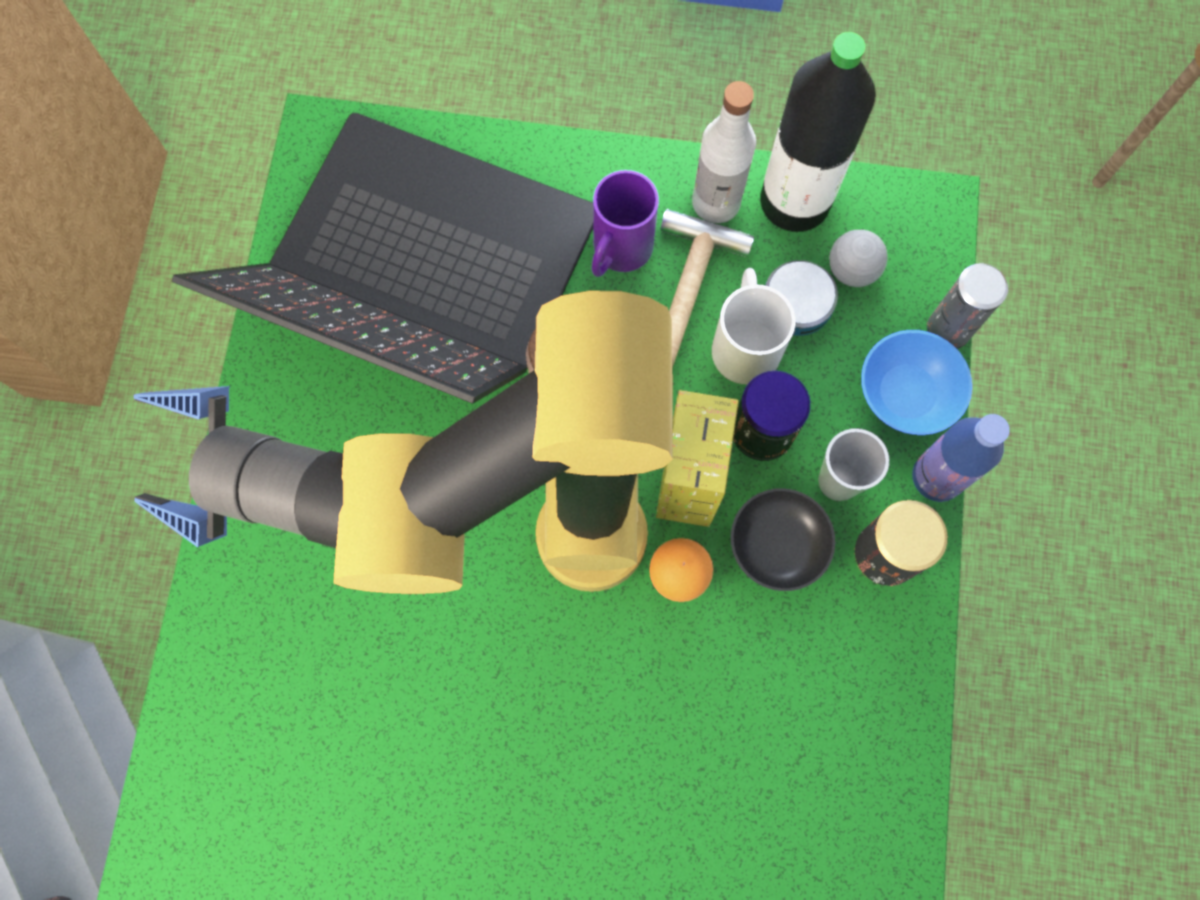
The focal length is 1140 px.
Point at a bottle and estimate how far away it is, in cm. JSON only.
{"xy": [818, 136], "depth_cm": 118.9}
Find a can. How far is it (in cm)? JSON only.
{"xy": [806, 293], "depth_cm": 133.6}
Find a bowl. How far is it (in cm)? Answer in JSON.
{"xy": [783, 539], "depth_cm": 128.9}
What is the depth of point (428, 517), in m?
0.808
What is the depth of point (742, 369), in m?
1.298
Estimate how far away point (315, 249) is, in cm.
137.4
